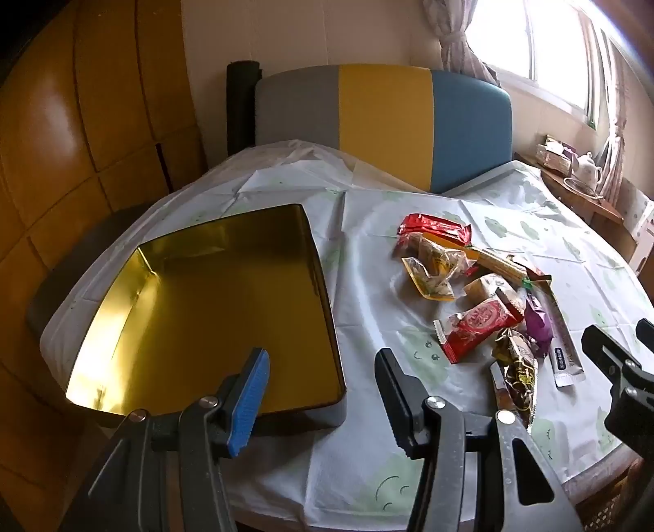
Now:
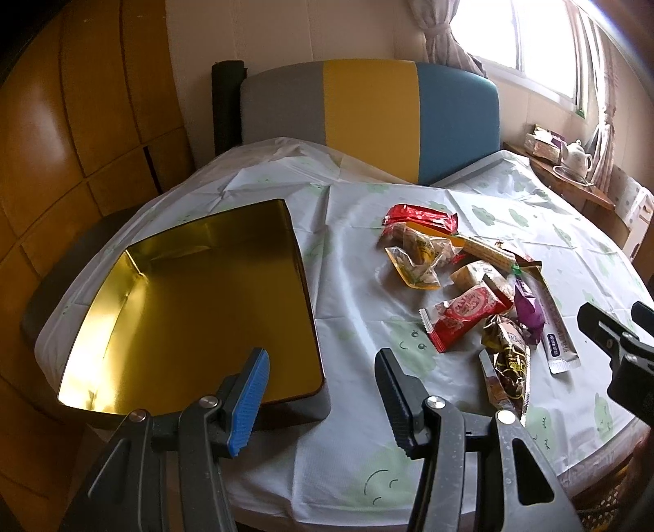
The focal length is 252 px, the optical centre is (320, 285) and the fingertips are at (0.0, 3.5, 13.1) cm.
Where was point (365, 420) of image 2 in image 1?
[379, 428]
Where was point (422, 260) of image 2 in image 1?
[438, 271]
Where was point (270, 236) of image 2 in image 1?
[285, 241]
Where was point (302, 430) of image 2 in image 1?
[317, 437]
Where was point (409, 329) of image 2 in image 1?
[423, 340]
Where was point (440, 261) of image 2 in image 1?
[454, 273]
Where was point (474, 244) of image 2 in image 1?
[487, 257]
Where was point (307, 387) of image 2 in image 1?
[325, 396]
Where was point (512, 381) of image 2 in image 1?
[521, 393]
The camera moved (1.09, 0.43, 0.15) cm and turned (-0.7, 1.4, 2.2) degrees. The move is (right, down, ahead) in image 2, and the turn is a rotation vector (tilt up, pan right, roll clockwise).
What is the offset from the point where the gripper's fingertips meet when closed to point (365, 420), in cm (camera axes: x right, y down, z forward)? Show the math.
In image 1: (379, 428)
Lens distortion: too large to triangulate
Depth ≈ 16.5 cm
Right of the camera ≈ 3.3 cm
Down from the camera ≈ 10.0 cm
From the fingertips = (right, down, depth) − fingertips = (3.3, 10.0, 16.5) − (0.0, 3.5, 13.1) = (3.3, 6.5, 3.4) cm
Between the fingers? no
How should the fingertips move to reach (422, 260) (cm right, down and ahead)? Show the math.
In image 1: (438, 271)
Lens distortion: small
Corrected for the turn = (438, 271) rotated by (0.7, -1.4, -2.2) degrees = (430, 264)
Parallax in x = 430 − 422 = 8 px, too small to triangulate
Depth ≈ 25.6 cm
Right of the camera ≈ 11.0 cm
Down from the camera ≈ -2.7 cm
From the fingertips = (right, down, depth) − fingertips = (11.0, -2.7, 25.6) − (0.0, 3.5, 13.1) = (11.0, -6.2, 12.5) cm
Between the fingers? no
